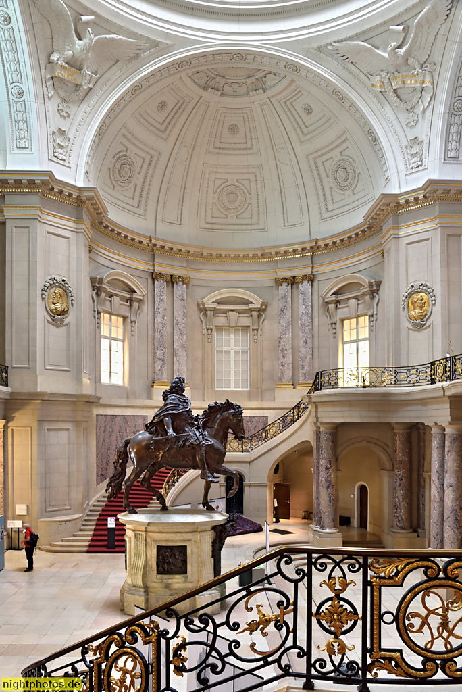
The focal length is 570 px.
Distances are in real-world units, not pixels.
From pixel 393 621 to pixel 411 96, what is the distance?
1882 centimetres

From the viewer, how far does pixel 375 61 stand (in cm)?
1873

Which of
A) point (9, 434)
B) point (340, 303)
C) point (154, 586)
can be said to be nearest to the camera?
point (154, 586)

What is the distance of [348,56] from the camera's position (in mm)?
19125

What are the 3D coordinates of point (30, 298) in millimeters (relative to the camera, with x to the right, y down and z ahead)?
(-5960, -1417, 16984)

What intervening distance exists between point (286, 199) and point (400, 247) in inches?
293

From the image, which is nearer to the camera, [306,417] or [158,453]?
[158,453]

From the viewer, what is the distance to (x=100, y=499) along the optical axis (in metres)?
19.0

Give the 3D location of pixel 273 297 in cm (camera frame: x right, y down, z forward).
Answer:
(182, -208, 2462)

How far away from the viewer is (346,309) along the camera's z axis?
73.9ft

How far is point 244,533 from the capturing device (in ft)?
60.5

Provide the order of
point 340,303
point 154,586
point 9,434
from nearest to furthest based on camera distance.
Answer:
point 154,586, point 9,434, point 340,303

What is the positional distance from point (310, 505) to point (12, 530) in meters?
11.1

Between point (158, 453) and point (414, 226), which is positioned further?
point (414, 226)

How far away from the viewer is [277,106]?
2250 cm

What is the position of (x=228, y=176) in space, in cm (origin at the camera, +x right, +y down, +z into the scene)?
(-10, -736, 2472)

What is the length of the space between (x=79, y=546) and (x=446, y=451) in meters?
10.4

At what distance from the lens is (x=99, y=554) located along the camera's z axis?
1585cm

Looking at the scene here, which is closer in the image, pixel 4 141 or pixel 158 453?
pixel 158 453

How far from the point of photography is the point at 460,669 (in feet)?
11.7

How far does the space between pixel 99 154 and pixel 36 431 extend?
9.91 metres

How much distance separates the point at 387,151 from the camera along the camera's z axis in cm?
1931

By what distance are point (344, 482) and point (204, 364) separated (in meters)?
7.64
